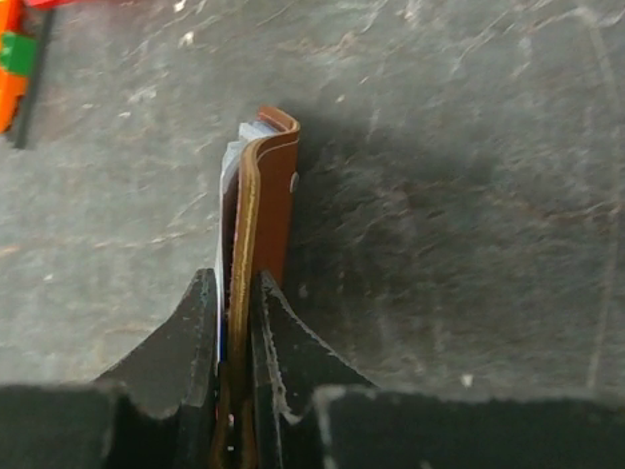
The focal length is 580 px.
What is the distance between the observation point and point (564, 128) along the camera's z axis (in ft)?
0.539

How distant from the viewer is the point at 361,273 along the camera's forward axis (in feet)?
0.684

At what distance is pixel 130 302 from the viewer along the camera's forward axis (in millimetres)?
323

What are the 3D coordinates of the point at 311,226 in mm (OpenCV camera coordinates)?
(-1, -3, 227)

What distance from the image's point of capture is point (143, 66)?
1.095 feet

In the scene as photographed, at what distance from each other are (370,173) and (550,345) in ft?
0.266

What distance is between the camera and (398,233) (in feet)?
0.653

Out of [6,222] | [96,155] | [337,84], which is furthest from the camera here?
[6,222]

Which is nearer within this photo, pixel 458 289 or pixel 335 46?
pixel 458 289

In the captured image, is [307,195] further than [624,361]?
Yes

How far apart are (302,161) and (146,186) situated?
4.95 inches

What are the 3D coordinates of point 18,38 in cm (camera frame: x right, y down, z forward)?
(-24.3, -16.3, 44.5)

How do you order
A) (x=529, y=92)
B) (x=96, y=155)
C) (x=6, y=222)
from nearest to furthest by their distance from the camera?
(x=529, y=92) < (x=96, y=155) < (x=6, y=222)

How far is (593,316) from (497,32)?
0.086 m

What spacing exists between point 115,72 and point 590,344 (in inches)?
12.37

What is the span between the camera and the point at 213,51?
0.930 ft

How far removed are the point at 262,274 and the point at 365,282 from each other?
0.254ft

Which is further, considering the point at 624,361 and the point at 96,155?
the point at 96,155

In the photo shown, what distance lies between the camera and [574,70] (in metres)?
0.163

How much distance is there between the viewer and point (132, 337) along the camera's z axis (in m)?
0.318

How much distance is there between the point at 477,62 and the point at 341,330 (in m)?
0.101

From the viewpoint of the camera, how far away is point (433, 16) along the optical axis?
195 mm

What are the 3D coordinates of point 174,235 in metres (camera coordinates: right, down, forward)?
(-0.072, 0.001, 0.295)
